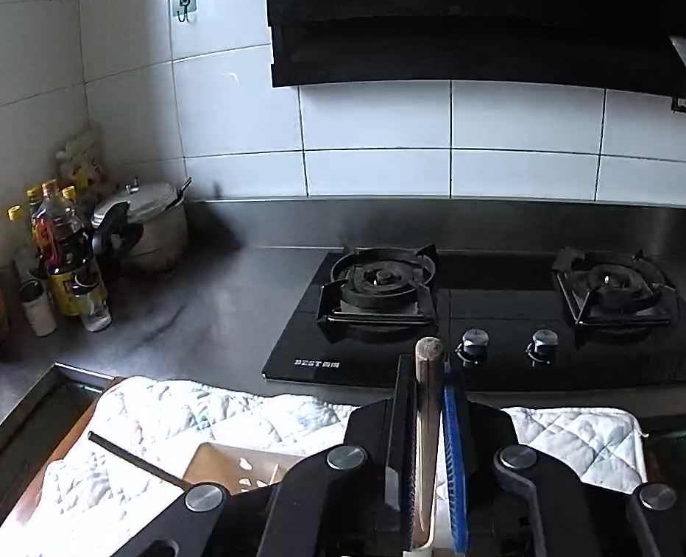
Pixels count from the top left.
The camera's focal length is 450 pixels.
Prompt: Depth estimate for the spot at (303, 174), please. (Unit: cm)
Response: Roughly 103.6 cm.

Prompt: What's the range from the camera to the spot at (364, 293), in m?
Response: Looks like 0.789 m.

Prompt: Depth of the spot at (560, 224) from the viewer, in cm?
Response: Its depth is about 91.3 cm.

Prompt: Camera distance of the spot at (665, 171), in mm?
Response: 810 mm, roughly.

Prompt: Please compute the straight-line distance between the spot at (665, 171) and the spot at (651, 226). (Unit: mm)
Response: 134 mm or so.

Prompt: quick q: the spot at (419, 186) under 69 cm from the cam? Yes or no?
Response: No

